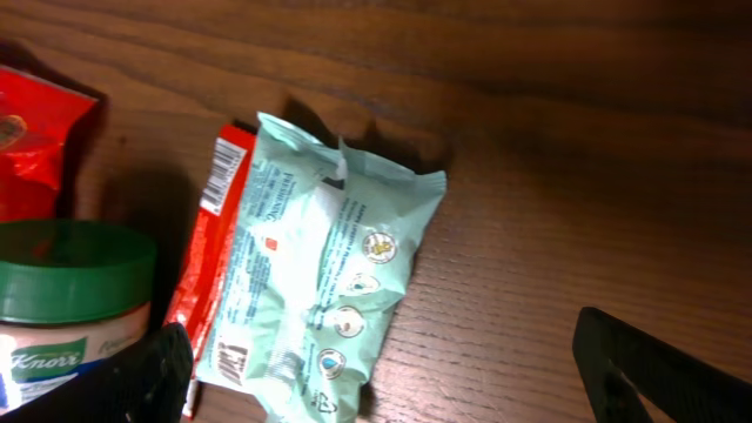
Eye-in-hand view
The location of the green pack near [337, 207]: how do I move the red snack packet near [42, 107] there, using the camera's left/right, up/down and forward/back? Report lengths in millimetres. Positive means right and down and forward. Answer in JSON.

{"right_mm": 152, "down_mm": 50, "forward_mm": -46}

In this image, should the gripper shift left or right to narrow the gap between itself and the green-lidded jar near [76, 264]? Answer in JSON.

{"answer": "left"}

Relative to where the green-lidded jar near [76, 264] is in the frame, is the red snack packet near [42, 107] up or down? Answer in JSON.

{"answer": "up"}

